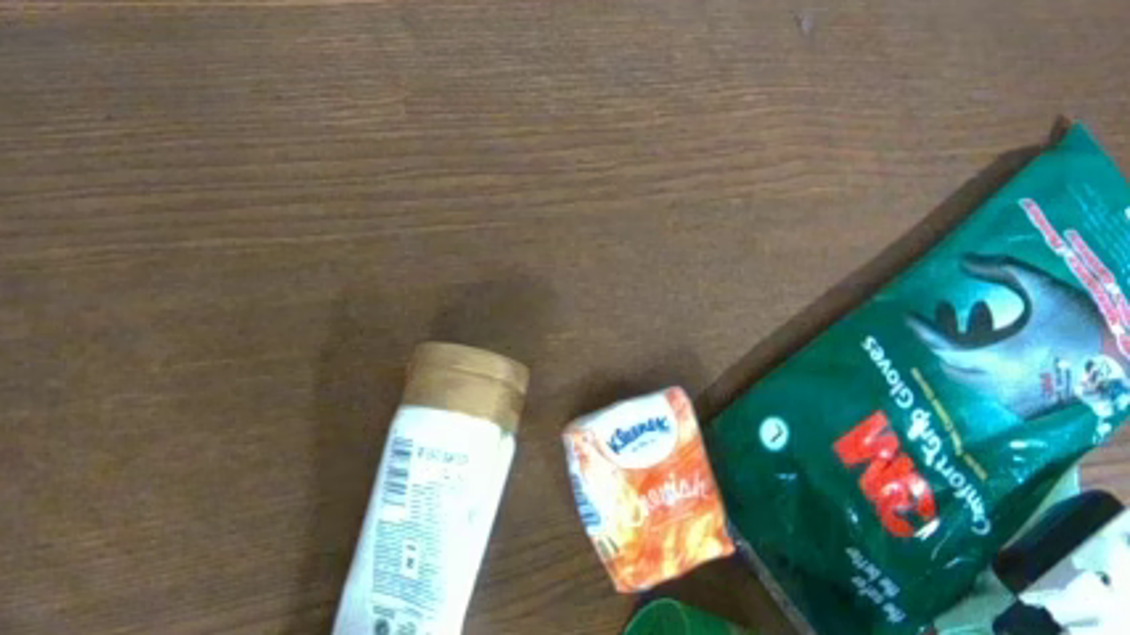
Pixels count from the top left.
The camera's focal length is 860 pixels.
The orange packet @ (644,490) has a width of 57 mm.
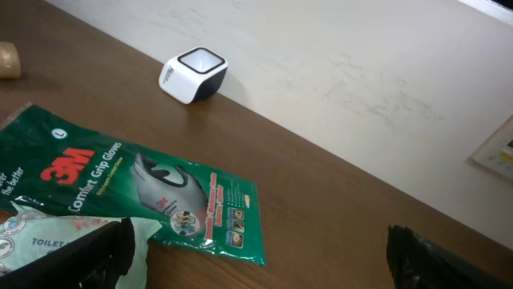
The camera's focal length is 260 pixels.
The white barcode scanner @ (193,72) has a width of 121 mm.
